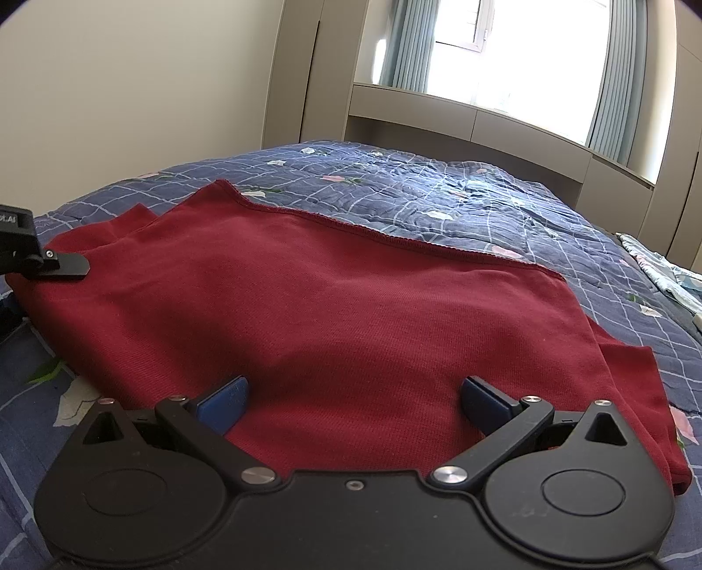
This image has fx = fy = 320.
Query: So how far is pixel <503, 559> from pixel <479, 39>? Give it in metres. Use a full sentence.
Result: Measured point to point, pixel <503, 559> and pixel <479, 39> are 2.62 metres apart.
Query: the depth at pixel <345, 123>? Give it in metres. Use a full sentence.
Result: Pixel <345, 123> appears at a camera distance of 1.68 metres.
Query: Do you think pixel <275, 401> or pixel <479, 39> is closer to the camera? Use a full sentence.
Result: Pixel <275, 401> and pixel <479, 39> differ in depth, and the closer of them is pixel <275, 401>.
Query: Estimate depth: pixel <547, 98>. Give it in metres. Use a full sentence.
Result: The camera depth at pixel <547, 98> is 1.63 metres.
